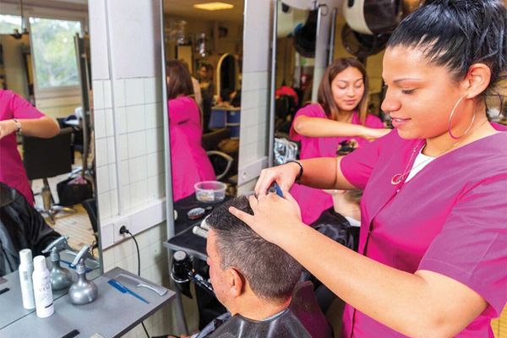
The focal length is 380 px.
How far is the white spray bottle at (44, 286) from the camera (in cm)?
121.3
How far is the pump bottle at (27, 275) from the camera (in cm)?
124.9
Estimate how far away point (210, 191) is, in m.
2.148
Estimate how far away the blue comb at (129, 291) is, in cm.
140.9
